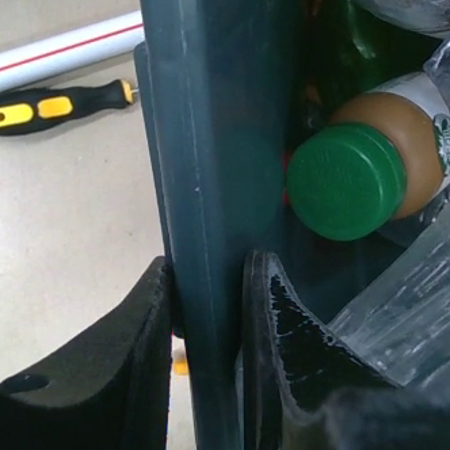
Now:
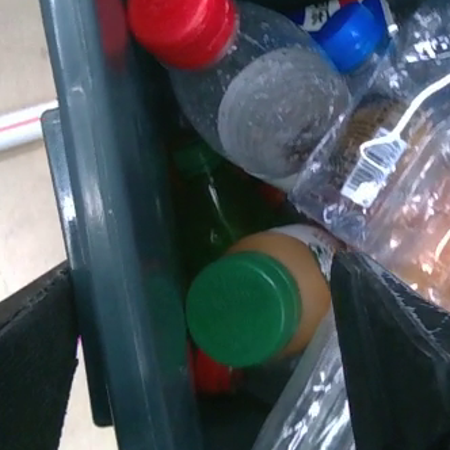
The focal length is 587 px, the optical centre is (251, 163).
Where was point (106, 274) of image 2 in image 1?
moved
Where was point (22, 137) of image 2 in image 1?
out of view
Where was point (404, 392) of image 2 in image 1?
on the gripper
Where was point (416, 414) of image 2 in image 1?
on the gripper
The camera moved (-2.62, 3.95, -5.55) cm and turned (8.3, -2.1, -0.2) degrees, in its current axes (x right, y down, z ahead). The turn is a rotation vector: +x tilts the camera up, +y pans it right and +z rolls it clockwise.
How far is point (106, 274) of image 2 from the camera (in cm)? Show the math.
Match in image 1: it moved, so can't triangulate
Depth by eye ~ 10.7 cm
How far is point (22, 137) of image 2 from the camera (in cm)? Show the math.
Match in image 1: out of view, so can't triangulate
Depth by eye ~ 44.5 cm
